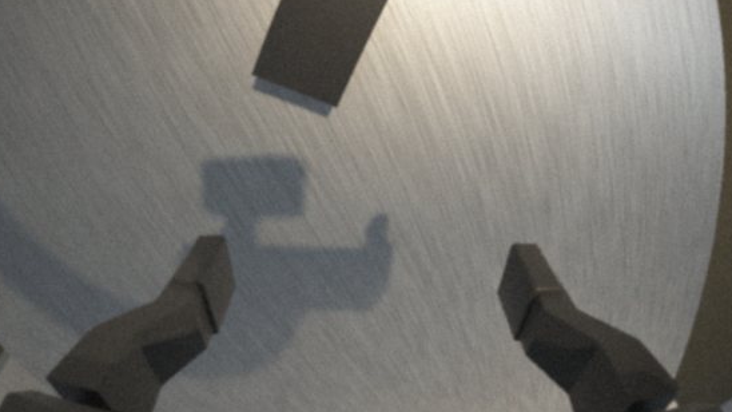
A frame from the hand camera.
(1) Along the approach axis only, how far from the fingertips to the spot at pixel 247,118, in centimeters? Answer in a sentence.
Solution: The gripper's remaining advance to be level with the spot at pixel 247,118 is 13.4 centimeters.
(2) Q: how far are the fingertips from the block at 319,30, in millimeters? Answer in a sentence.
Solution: The block at 319,30 sits 123 millimeters from the gripper's fingertips.
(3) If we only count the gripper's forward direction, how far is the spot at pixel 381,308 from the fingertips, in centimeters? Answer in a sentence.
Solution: The approach-axis offset between the TCP and the spot at pixel 381,308 is 13.5 centimeters.
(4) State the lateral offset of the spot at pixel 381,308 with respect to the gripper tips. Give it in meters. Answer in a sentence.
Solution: Laterally, the spot at pixel 381,308 lies away from the gripper tips by 0.013 meters to the right.
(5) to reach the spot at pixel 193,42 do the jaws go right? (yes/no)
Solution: No
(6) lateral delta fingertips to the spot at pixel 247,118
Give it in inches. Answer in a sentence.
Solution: The left/right displacement of the spot at pixel 247,118 relative to the tool tip is 2.8 inches to the left.
